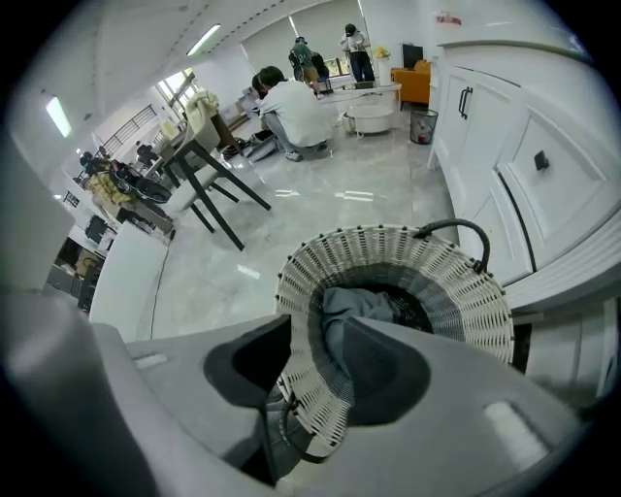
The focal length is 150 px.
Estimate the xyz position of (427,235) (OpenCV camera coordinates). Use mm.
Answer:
(197, -17, 214)

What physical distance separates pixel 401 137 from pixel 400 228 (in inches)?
58.86

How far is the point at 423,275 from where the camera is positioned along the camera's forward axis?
291 millimetres

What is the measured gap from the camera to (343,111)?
6.074 feet

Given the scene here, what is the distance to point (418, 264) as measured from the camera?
0.920 ft

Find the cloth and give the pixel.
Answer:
(351, 302)

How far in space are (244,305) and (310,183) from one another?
93.8 cm

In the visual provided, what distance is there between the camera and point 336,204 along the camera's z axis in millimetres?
895

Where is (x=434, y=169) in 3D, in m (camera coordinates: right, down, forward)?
(0.865, -0.540, 0.799)

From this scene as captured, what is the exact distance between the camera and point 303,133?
0.966 meters

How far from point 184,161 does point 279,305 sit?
741 millimetres

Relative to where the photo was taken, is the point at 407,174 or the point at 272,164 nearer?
the point at 407,174

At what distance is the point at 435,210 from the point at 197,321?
1.626 meters

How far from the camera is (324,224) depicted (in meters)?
0.847

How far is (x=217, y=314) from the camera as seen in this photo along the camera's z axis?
0.760 meters

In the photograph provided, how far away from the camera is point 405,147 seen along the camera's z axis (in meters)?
1.007

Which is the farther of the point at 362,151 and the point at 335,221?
the point at 362,151

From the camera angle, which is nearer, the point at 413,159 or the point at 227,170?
the point at 227,170
